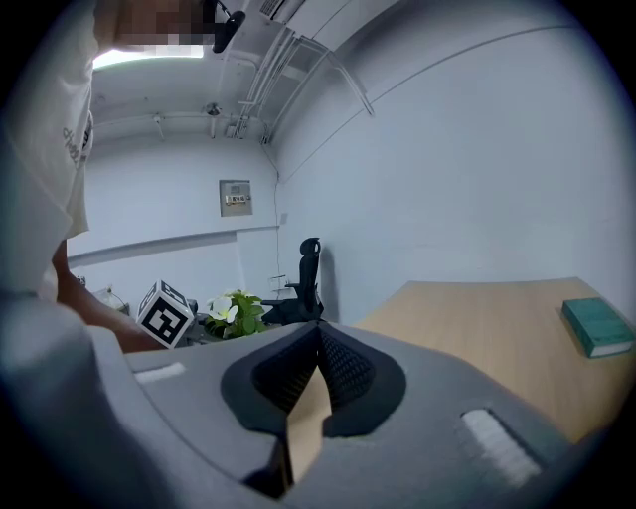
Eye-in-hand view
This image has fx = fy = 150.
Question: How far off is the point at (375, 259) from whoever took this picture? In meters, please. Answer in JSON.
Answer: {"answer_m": 1.113}

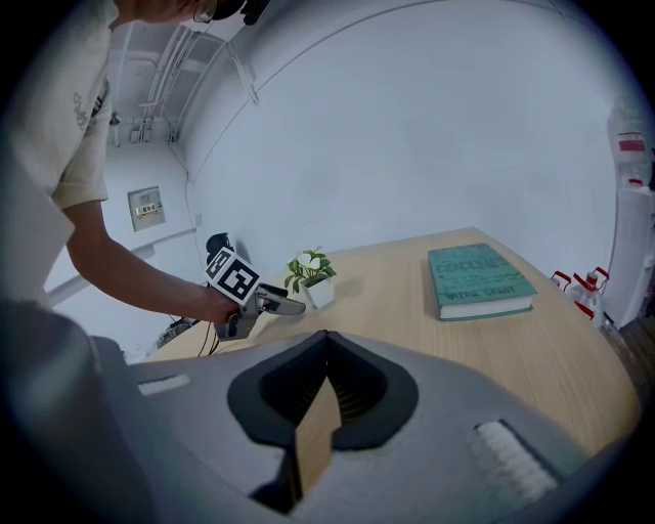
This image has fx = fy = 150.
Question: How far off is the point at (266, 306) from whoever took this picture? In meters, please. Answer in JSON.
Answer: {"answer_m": 0.287}

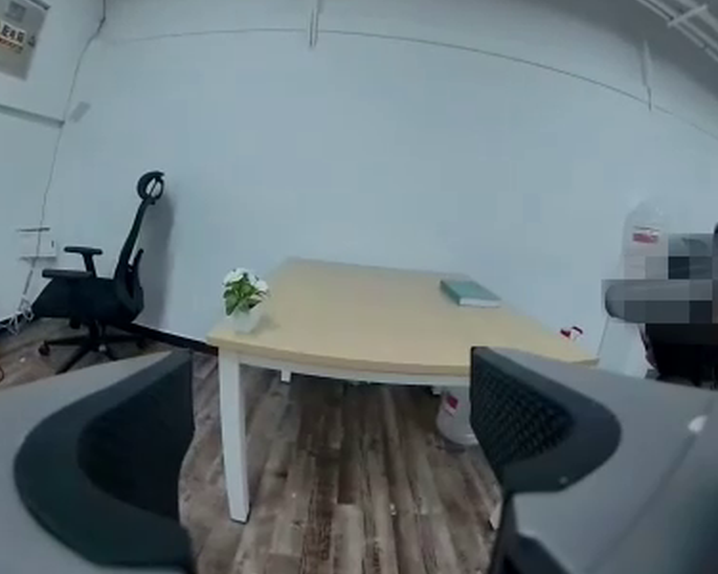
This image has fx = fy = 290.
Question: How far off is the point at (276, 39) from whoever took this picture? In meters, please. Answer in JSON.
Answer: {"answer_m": 1.204}

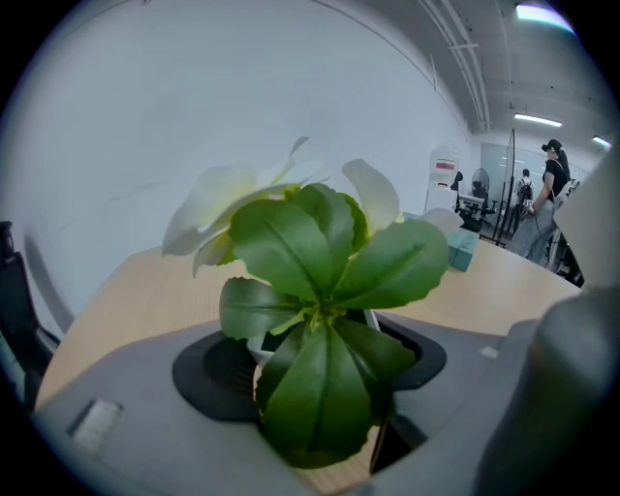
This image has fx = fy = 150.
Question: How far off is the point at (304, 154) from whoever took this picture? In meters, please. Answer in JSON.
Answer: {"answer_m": 0.555}

